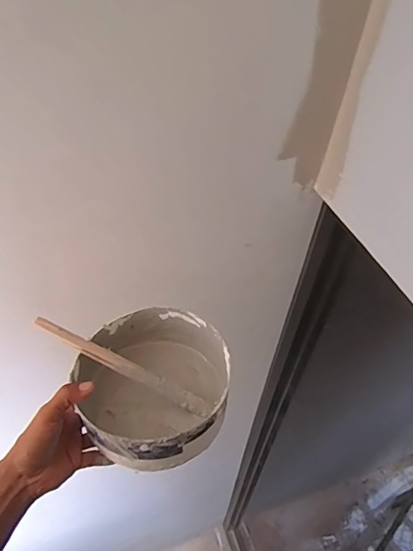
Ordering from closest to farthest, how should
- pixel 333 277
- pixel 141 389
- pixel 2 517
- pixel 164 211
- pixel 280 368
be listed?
pixel 2 517
pixel 141 389
pixel 164 211
pixel 333 277
pixel 280 368

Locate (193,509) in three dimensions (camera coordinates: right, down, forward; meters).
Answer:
(-0.051, 0.948, 1.786)

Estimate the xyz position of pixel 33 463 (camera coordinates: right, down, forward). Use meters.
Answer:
(-0.177, 0.193, 0.452)

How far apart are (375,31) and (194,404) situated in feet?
1.574

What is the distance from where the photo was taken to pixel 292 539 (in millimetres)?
2231

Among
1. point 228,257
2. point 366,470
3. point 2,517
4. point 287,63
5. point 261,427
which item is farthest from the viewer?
point 366,470

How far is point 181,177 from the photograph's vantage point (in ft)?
2.018

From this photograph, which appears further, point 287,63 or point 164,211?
point 164,211

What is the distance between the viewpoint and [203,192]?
64.2cm

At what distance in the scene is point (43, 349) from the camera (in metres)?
0.729

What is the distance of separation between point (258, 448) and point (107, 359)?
3.566 feet

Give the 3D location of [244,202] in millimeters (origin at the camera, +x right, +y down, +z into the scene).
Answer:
(57, -110, 667)

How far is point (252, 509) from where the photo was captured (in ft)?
7.548

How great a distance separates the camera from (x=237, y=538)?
7.325 ft

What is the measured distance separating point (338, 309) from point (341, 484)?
168.2 cm

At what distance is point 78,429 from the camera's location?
52.4 cm

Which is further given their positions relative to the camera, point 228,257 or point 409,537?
point 409,537

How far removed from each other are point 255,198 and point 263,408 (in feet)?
2.476

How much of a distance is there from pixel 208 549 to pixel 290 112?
2.286 metres

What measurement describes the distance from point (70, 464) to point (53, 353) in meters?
0.280

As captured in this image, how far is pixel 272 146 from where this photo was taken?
0.603m

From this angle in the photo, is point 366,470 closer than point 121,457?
No

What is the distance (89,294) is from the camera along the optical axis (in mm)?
721
